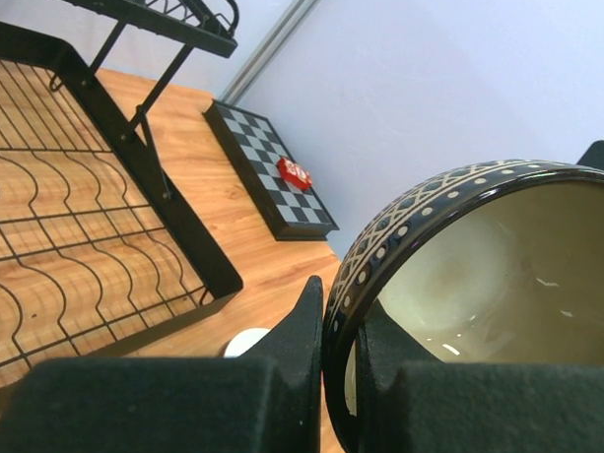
Operator: Give me the range from the camera to the spot at pixel (516, 352). Roughly is fine.
Robot: Roughly 15 centimeters from the viewpoint.
Operator: ok so the spot at pixel (46, 97) and the spot at pixel (303, 181), which one is further away from the camera in this shot
Robot: Farther: the spot at pixel (303, 181)
Operator: the spot at pixel (487, 165) vs the spot at pixel (541, 257), which is further away
Robot: That would be the spot at pixel (541, 257).
Operator: What's the spatial distance between the spot at pixel (487, 165) and the spot at pixel (371, 246)? Roughly is fine.
Robot: About 4 centimeters apart.
